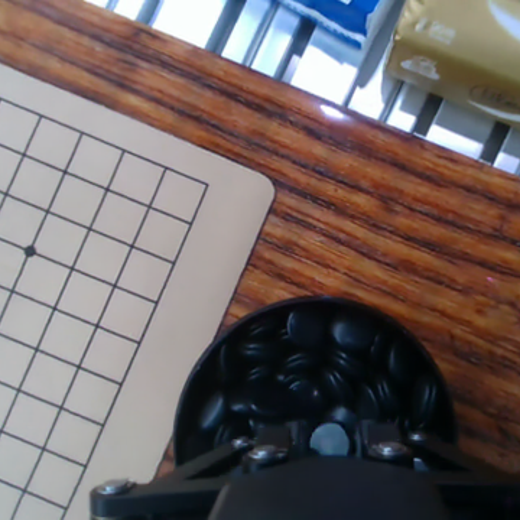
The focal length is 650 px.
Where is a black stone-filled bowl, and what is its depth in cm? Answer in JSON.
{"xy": [317, 361], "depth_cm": 30.3}
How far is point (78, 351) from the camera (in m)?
0.339
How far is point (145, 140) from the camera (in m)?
0.347
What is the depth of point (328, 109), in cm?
35.1
